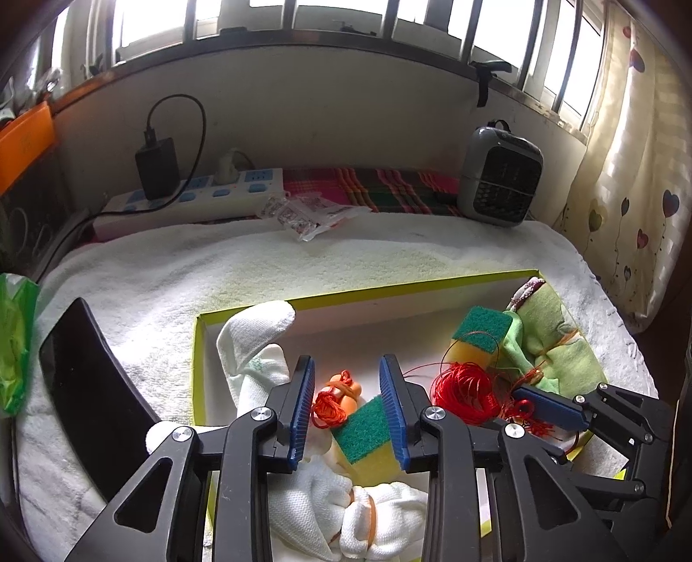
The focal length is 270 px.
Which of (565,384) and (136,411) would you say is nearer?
(136,411)

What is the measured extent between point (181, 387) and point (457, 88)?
19.96 inches

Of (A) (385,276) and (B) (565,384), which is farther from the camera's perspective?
(A) (385,276)

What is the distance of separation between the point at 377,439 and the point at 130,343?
0.17 metres

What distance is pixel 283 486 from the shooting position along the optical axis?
0.230ft

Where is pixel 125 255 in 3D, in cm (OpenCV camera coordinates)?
(-21.4, -3.7, 19.3)

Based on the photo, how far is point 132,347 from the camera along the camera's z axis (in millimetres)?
140

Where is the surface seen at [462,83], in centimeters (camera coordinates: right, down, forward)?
(18.9, -34.0, 29.7)

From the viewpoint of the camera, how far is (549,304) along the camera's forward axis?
0.15 meters

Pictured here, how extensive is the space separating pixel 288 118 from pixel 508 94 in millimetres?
393

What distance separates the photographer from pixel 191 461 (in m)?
0.06

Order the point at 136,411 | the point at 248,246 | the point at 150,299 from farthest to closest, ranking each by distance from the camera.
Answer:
1. the point at 248,246
2. the point at 150,299
3. the point at 136,411

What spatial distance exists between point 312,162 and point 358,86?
139mm

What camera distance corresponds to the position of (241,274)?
19.4 cm

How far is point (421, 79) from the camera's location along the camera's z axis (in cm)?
29.2

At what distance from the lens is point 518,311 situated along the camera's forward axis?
0.566 ft

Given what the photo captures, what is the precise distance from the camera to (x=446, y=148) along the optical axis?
0.39 meters
